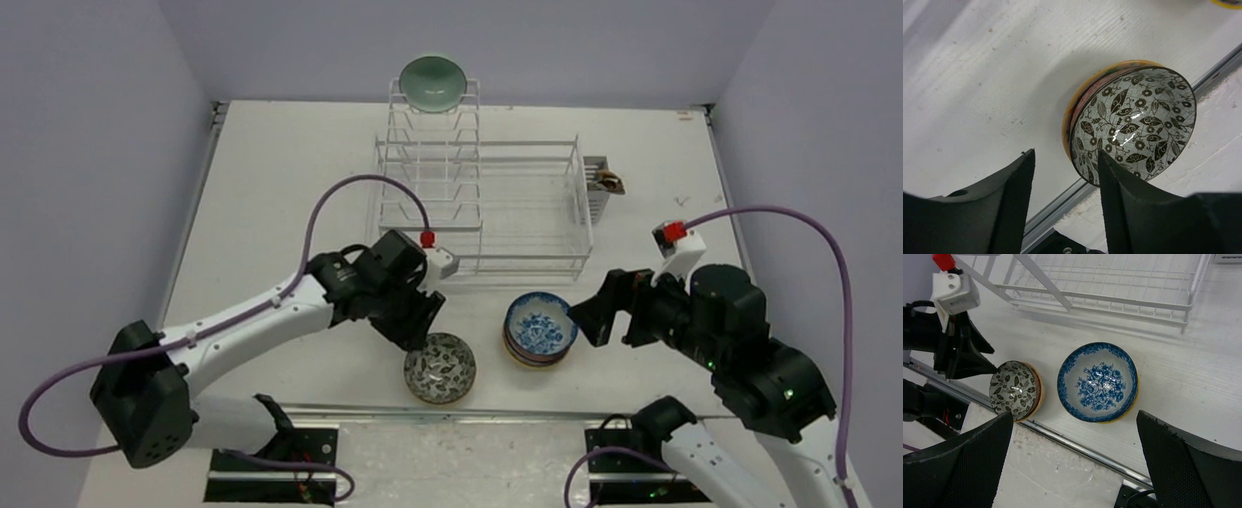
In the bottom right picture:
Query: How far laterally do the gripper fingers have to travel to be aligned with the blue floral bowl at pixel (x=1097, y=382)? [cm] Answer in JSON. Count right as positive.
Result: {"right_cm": 3.5}
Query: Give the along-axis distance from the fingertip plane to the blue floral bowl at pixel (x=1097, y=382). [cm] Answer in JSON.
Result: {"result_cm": 13.3}
